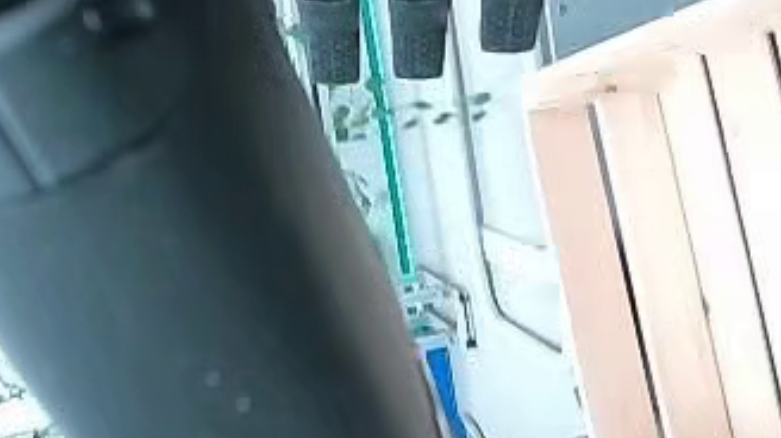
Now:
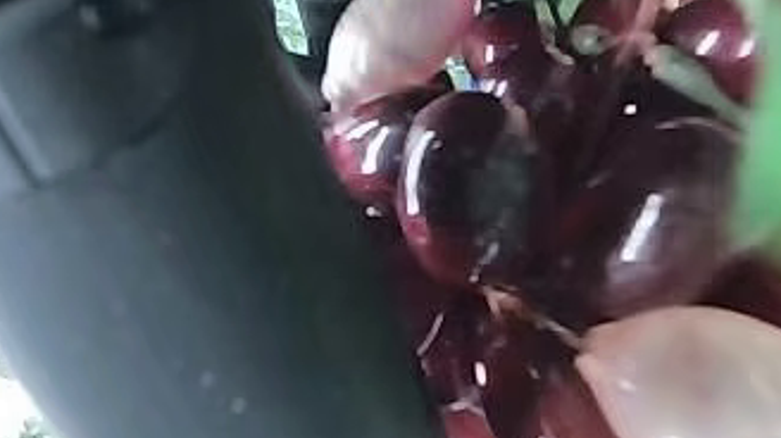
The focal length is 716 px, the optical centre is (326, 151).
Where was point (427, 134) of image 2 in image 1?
moved
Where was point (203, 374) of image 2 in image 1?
moved
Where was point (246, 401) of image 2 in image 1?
moved
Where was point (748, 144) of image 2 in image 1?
out of view
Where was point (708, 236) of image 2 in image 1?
out of view
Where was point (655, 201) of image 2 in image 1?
out of view
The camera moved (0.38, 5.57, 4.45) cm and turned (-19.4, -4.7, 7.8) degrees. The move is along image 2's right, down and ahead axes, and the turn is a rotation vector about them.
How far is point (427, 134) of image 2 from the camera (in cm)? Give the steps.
In image 1: it moved, so can't triangulate
Depth ≈ 10.6 cm
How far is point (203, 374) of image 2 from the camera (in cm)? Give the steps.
In image 1: it moved, so can't triangulate
Depth ≈ 6.7 cm
